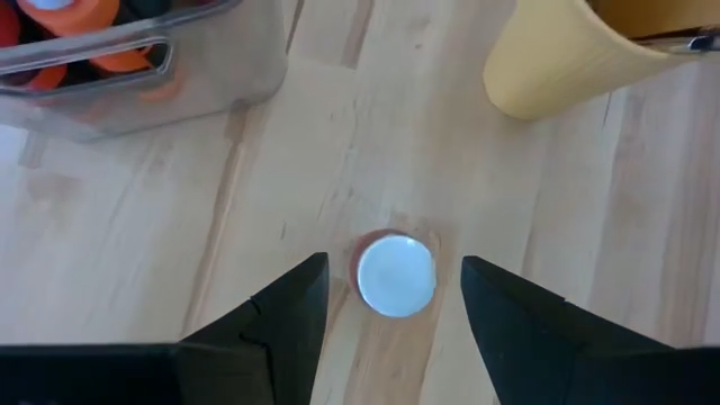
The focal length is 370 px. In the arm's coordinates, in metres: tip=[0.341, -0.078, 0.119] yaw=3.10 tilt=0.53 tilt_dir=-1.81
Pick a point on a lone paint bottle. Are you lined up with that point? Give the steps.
Lone paint bottle: pixel (395, 273)
Spot straight below the gripper: (390, 269)
Error right in the image ~ 0.001 m
Error up in the image ~ -0.001 m
Image right, in the arm's axes = (cos(yaw), sin(yaw)) = (cos(3.10), sin(3.10)) = (-0.999, 0.042)
Image up, in the arm's axes = (-sin(yaw), cos(yaw)) = (-0.042, -0.999)
Move = error right * image right + error up * image up = 0.001 * (-0.999, 0.042) + (-0.001) * (-0.042, -0.999) = (-0.001, 0.001) m
Goal = tip + move = (0.341, -0.078) + (-0.001, 0.001) = (0.340, -0.077) m
Length of the move = sqrt((-0.001)**2 + 0.001**2) = 0.001 m
Lined up (within 0.02 m)? 0.001 < 0.02, so yes
